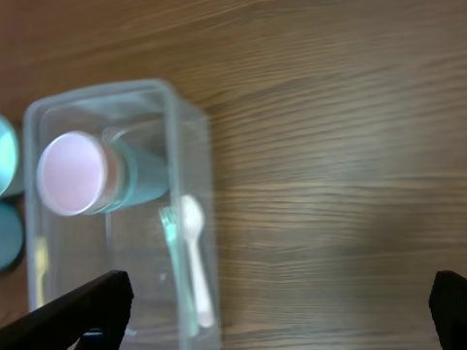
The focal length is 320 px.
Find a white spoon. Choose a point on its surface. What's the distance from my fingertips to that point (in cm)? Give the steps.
Where the fingertips would meet: at (275, 289), depth ≈ 9.5 cm
White spoon: at (192, 208), depth ≈ 39.5 cm
Forward = object depth - fingertip depth = 39.5 - 9.5 = 30.0 cm
Right of the fingertips ≈ -10.5 cm
Down from the fingertips ≈ 0.9 cm
Straight-line distance = √(forward² + right² + down²) = √(30.0² + (-10.5)² + 0.9²) = 31.8 cm
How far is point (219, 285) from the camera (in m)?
0.382
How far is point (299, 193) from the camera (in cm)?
35.8
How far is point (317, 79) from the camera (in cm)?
35.6
